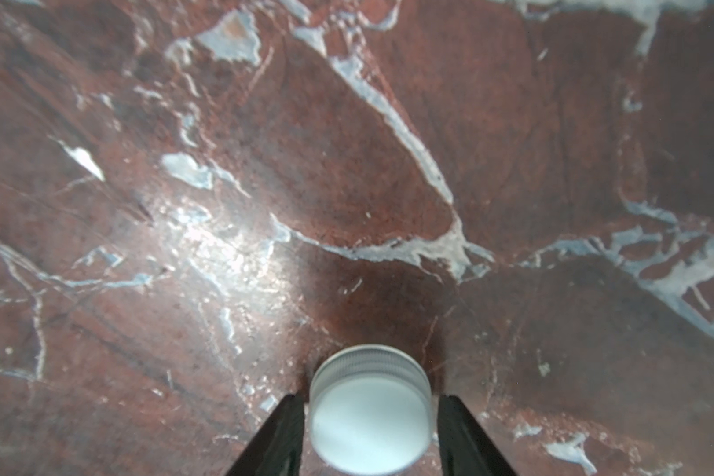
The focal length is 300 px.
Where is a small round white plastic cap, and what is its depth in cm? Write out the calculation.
Location: (371, 414)
Edge pixels: (309, 410), (433, 410)
Size in pixels = 433 − 309 = 124 px
Physical size ≈ 3.7 cm
Depth = focal length × physical size / size in pixels = 300 × 3.7 / 124 = 9.0 cm
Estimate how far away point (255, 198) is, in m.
0.08
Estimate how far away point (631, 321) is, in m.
0.09
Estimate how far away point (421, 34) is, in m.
0.07
